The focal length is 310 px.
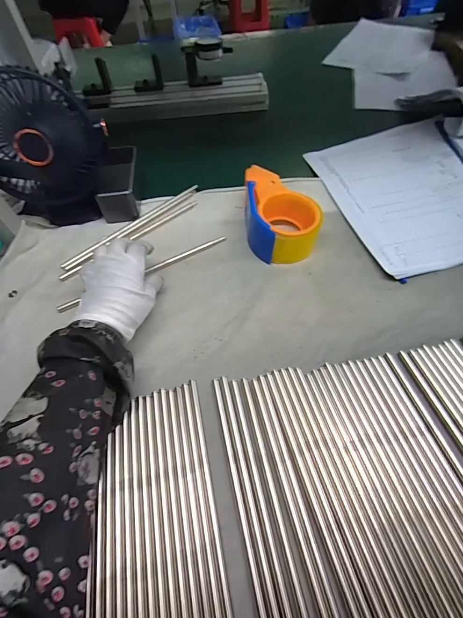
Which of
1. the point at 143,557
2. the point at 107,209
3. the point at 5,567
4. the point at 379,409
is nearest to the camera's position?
the point at 5,567

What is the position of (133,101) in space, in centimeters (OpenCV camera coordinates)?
(-20.6, -43.5, 65.0)

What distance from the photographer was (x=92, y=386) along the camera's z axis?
0.26m

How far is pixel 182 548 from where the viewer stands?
9.74 inches

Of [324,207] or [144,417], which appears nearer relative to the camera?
[144,417]

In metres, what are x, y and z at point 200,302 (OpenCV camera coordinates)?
(-0.038, -0.008, 0.388)

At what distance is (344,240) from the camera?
42.5cm

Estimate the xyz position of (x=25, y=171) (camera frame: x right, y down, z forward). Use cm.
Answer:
(-28.8, -19.3, 43.4)

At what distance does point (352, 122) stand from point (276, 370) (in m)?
0.56

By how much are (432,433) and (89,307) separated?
34.6 cm

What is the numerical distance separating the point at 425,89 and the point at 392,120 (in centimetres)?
14.2

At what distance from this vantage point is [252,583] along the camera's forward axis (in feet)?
0.77

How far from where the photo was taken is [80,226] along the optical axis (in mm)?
476

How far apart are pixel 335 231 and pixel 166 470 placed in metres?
0.36

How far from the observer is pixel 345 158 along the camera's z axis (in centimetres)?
53.0

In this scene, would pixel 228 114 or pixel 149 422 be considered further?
pixel 228 114

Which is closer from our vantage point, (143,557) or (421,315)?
(143,557)

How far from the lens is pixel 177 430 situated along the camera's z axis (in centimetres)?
29.8

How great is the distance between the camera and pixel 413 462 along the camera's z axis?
0.27m

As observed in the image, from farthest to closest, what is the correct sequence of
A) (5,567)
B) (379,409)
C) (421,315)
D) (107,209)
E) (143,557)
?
(107,209) > (421,315) > (379,409) > (143,557) > (5,567)

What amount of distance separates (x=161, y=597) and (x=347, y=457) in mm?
183

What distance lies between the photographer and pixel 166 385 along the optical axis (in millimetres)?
325

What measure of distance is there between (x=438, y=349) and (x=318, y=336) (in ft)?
0.41
